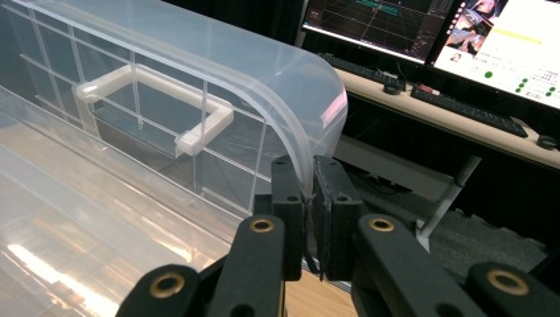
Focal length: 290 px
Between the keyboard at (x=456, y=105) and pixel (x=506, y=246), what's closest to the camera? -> the keyboard at (x=456, y=105)
